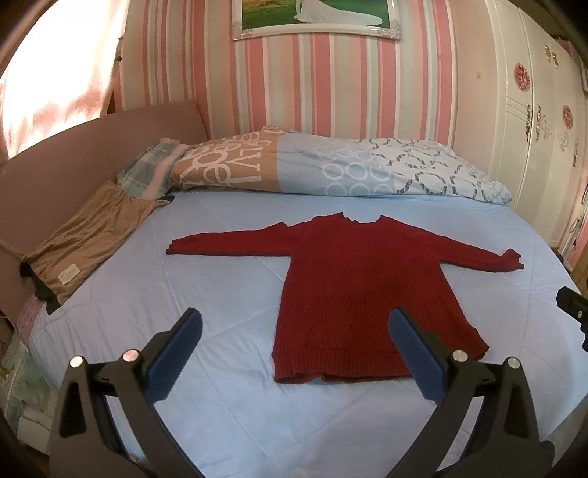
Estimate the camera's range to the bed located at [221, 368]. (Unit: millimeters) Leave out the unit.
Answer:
332
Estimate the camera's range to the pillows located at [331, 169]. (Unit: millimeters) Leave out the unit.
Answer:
899
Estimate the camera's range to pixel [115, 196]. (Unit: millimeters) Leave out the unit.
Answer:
824
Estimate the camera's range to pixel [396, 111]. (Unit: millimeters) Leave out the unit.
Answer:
1467
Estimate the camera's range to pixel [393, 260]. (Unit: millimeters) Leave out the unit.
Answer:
554
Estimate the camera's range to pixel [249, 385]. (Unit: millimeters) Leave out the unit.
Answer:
310
